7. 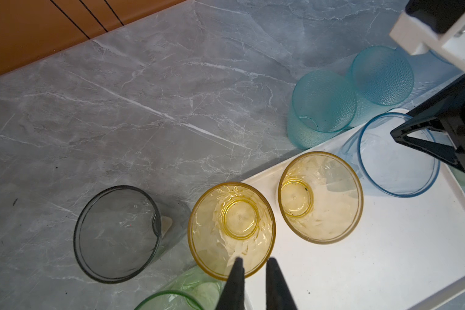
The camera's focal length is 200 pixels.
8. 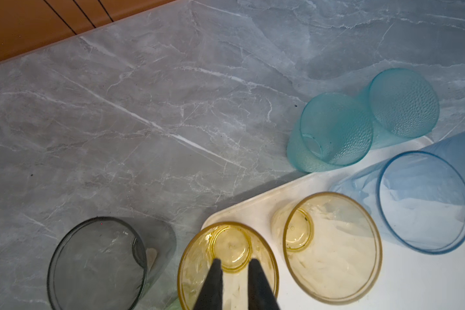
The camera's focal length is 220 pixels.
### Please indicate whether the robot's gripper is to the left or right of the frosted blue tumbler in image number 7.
left

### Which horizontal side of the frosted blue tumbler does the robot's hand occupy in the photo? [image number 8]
left

